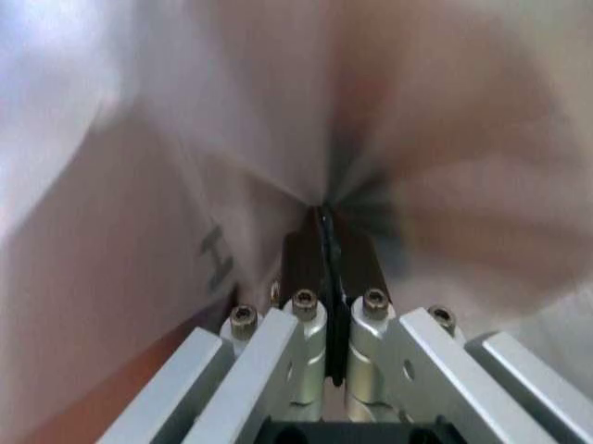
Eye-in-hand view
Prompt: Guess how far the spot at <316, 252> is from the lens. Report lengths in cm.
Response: 11.4

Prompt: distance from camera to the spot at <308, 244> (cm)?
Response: 11.7

